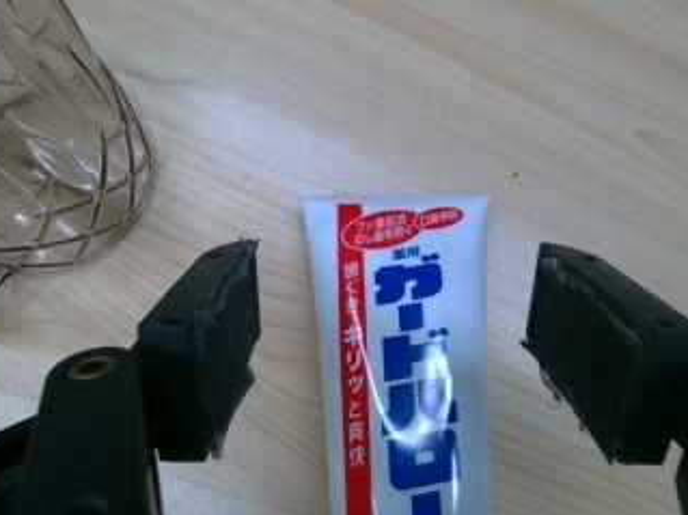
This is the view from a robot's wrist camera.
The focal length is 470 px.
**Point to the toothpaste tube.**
[408, 356]

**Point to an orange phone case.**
no orange phone case in this image

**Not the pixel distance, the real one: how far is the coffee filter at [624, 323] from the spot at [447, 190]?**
no coffee filter in view

